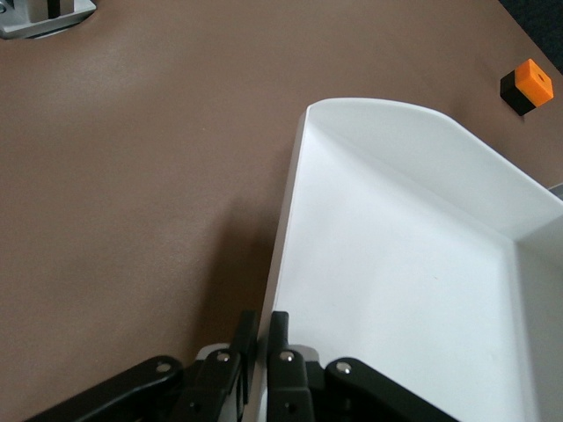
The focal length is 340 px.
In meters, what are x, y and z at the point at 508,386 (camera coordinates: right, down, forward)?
(0.172, 0.131, 0.258)

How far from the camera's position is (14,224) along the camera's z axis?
0.208 metres

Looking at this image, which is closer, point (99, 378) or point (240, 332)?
point (240, 332)

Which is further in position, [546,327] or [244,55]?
[244,55]

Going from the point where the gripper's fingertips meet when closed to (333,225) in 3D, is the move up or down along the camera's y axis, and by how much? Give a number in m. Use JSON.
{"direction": "up", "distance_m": 0.055}

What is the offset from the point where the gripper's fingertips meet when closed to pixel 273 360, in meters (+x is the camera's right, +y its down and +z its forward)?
(0.006, -0.012, -0.046)

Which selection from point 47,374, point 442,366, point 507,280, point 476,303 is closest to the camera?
point 47,374

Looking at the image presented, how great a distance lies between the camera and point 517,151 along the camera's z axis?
0.643 metres

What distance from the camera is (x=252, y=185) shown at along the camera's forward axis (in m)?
0.309

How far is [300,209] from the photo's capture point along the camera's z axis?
9.02 inches

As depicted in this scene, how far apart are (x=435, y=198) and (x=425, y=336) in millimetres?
118

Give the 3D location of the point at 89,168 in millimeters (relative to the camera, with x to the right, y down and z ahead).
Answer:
(-140, -33, 244)

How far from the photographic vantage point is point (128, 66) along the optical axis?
29.3cm

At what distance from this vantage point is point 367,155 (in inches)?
10.64

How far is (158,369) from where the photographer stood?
0.108m

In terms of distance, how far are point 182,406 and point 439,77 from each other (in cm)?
66.6

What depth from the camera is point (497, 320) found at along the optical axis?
11.02 inches

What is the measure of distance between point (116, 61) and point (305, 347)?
0.283 m

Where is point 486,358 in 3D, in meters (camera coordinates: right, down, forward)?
(0.156, 0.110, 0.260)

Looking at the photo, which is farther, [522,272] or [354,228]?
[522,272]

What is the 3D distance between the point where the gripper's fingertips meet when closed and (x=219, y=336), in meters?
0.089

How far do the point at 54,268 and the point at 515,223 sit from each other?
0.365 metres

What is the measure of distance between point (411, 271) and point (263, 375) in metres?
0.160

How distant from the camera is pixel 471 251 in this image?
298 mm

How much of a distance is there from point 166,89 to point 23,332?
0.708 feet

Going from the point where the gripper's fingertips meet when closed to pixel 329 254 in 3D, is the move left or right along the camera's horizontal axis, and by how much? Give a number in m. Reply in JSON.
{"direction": "right", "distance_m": 0.040}

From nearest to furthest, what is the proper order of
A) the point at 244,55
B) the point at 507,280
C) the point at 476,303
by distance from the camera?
the point at 476,303
the point at 507,280
the point at 244,55
